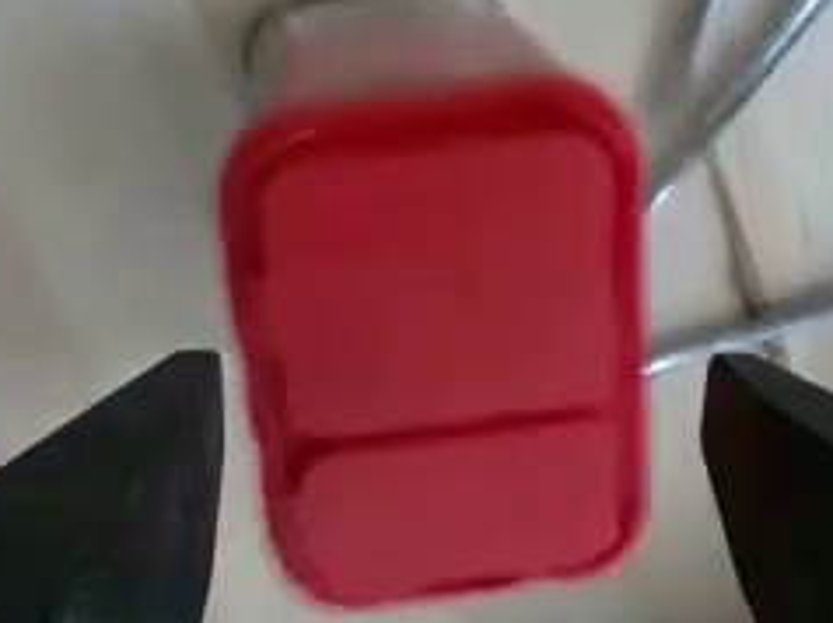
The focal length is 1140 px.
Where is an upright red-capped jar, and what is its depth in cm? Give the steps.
Position in the image: (432, 341)
Endpoints: (232, 304), (640, 276)
Apparent size = sqrt((640 - 232)^2 + (304 - 276)^2) = 409 px
True size ≈ 4.6 cm
Depth = focal length * true size / apparent size = 1140 * 4.6 / 409 = 12.8 cm
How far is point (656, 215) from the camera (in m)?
0.217
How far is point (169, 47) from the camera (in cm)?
19.9
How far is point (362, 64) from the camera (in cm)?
14.0
